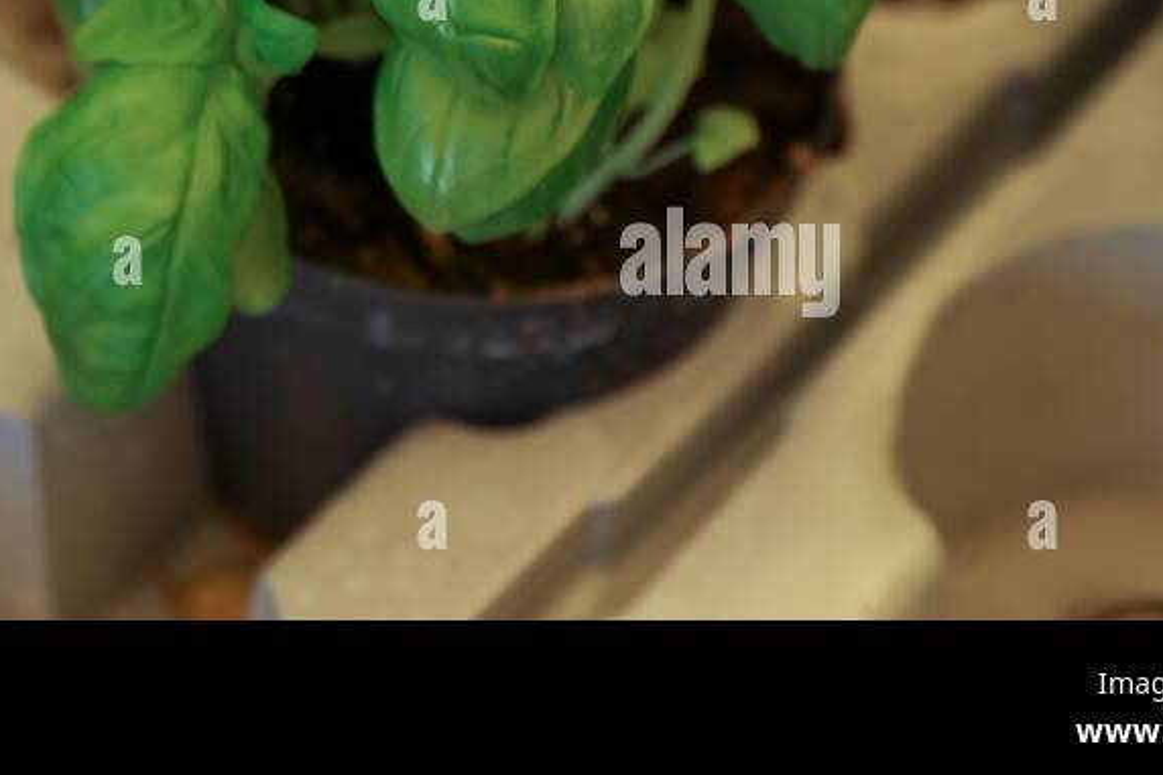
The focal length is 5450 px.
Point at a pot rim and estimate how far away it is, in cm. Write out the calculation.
Position in the image: (446, 302)
Edge pixels: (251, 318), (816, 180)
Span in pixels = sqrt((816 - 251)^2 + (318 - 180)^2) = 582 px
Physical span: about 9.8 cm
Distance from the camera = focal length * physical span / span in pixels = 5450 * 9.8 / 582 = 91.8 cm
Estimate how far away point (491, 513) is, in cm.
92.7
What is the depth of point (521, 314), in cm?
91.4
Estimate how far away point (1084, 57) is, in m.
1.029
